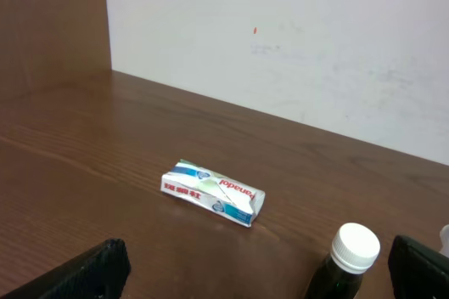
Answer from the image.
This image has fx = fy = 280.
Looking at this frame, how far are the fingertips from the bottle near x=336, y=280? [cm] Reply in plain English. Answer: The Euclidean distance from the gripper fingertips to the bottle near x=336, y=280 is 12.5 centimetres.
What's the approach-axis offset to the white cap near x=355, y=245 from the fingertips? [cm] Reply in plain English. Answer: Along where the gripper points, the separation between its tips and the white cap near x=355, y=245 is 6.6 centimetres.
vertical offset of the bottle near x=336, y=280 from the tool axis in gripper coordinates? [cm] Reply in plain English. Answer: The up/down move of the end effector in its own frame that lines it up with the bottle near x=336, y=280 is 9.1 centimetres down.
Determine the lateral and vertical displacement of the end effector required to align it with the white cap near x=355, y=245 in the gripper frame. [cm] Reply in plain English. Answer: The alignment correction needed for the white cap near x=355, y=245 in the gripper's frame is 6.9 centimetres right and 6.3 centimetres down.
